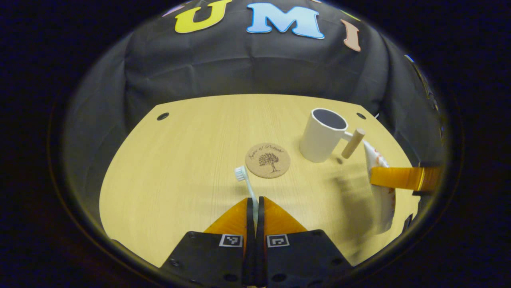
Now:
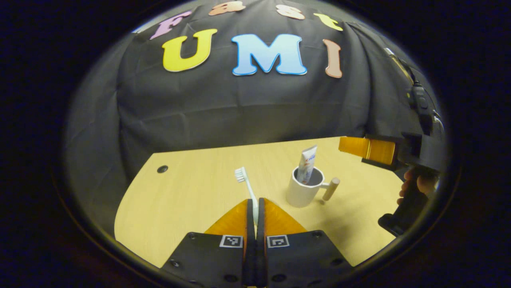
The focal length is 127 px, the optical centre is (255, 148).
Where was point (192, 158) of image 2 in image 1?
[196, 106]
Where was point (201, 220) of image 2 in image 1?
[194, 165]
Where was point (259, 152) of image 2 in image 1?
[269, 102]
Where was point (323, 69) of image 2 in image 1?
[341, 39]
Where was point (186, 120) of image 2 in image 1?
[193, 71]
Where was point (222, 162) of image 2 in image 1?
[228, 108]
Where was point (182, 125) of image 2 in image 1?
[189, 76]
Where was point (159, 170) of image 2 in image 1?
[159, 118]
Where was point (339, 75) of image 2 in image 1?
[358, 49]
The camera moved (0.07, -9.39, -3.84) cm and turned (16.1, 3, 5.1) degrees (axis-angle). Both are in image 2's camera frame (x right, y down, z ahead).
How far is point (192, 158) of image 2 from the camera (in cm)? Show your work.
Same point in image 1: (196, 106)
Lens distortion: too large to triangulate
Depth by eye ≈ 53.9 cm
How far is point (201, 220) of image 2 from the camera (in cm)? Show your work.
Same point in image 1: (194, 165)
Lens distortion: too large to triangulate
Depth by eye ≈ 27.3 cm
